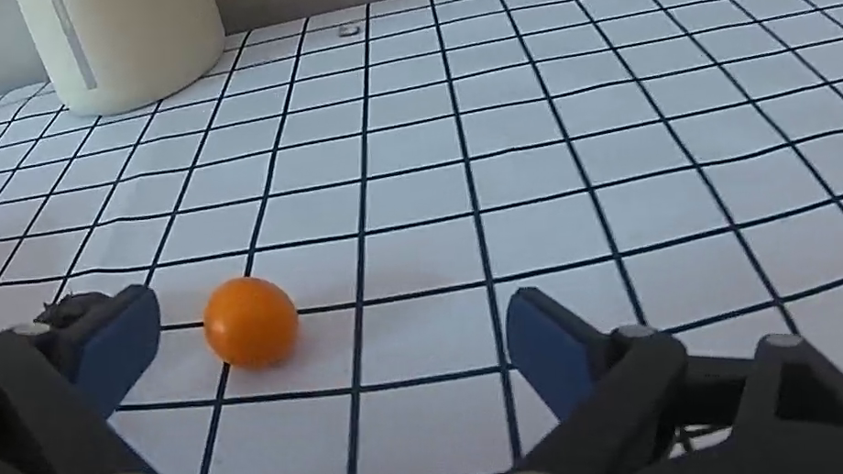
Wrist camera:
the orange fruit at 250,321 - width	3.1 centimetres
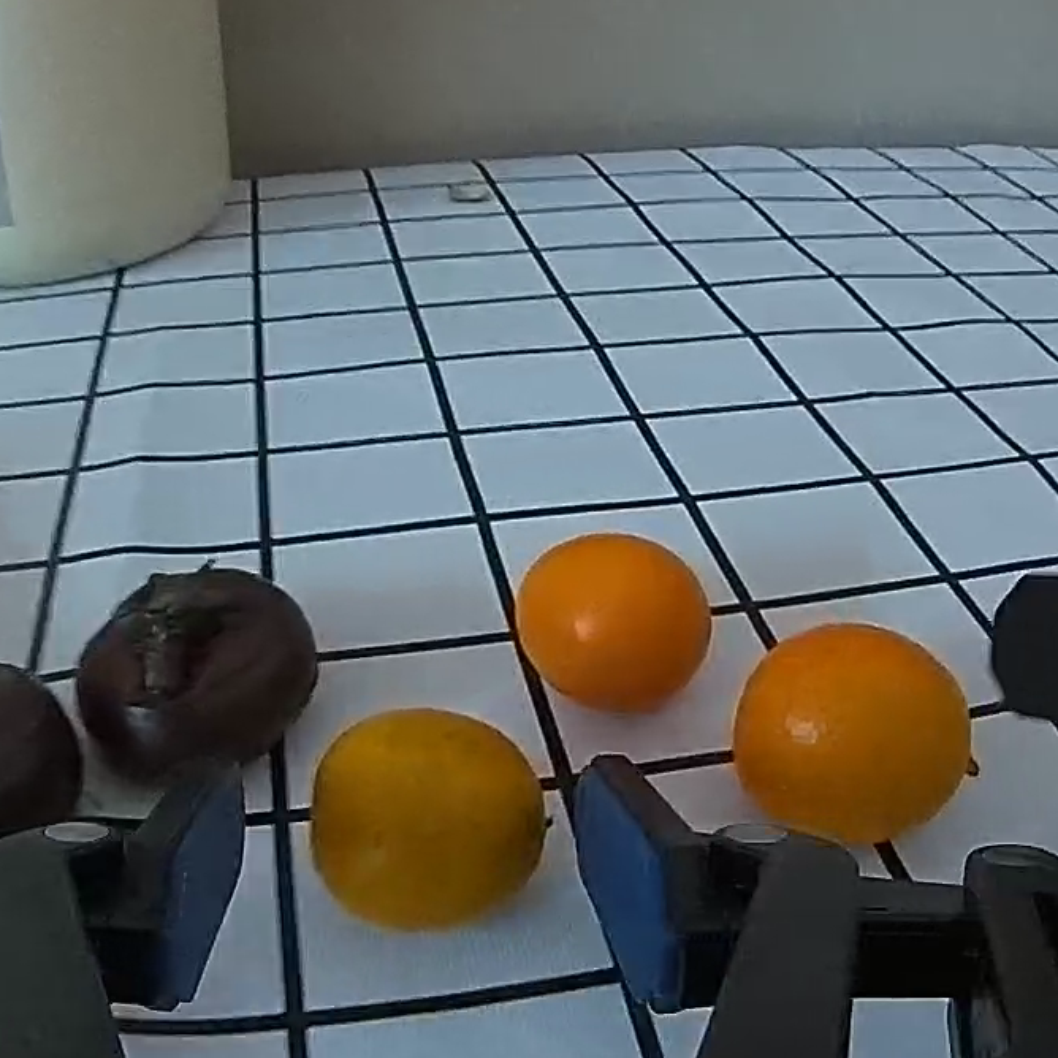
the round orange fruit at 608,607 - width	3.3 centimetres
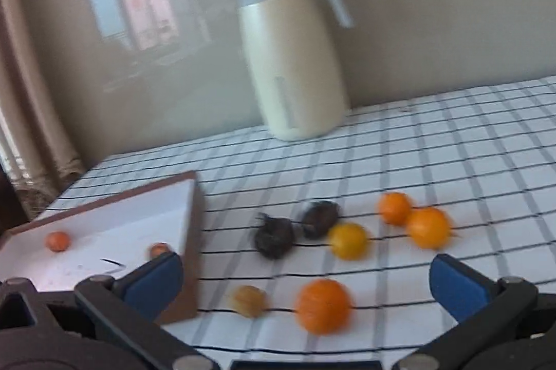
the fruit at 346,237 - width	3.3 centimetres
